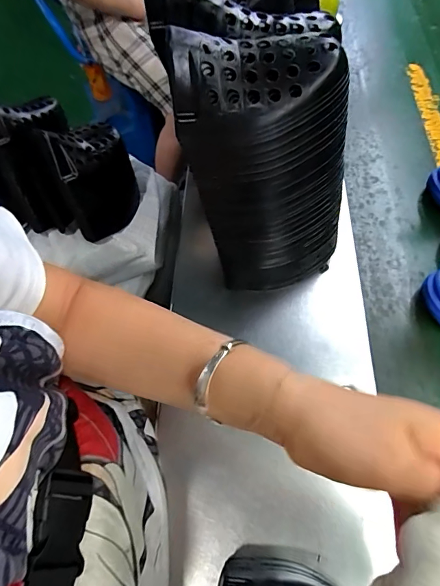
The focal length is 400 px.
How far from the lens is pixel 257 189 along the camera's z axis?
0.361 meters

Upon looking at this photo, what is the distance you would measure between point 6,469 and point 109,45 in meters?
1.152

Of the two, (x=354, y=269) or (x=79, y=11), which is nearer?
(x=354, y=269)

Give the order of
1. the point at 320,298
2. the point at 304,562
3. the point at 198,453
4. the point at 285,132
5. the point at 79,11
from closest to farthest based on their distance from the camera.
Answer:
1. the point at 285,132
2. the point at 304,562
3. the point at 198,453
4. the point at 320,298
5. the point at 79,11

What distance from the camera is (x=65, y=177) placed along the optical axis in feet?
1.566

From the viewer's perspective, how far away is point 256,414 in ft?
0.761

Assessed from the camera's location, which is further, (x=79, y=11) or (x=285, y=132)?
(x=79, y=11)

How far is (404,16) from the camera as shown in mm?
853

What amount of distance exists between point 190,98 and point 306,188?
13.2 cm

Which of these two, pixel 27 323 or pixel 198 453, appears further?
pixel 198 453

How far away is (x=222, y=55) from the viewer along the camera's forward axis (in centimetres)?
30.6

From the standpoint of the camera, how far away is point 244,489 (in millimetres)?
397

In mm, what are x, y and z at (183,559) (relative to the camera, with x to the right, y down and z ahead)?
(-30, 239, 367)

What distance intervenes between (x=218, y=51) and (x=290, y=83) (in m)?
0.060

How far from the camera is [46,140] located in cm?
45.7

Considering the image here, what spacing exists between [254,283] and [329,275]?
105 millimetres

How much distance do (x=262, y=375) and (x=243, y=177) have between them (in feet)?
0.627

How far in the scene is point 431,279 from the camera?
492 millimetres

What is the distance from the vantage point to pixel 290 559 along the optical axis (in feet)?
1.177

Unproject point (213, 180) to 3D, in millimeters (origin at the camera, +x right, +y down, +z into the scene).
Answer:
(-3, -101, 358)

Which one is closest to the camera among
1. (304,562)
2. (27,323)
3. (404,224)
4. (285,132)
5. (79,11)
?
(27,323)

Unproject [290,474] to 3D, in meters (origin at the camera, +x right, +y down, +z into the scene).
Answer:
(0.074, 0.181, 0.402)

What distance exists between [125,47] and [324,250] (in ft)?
2.891
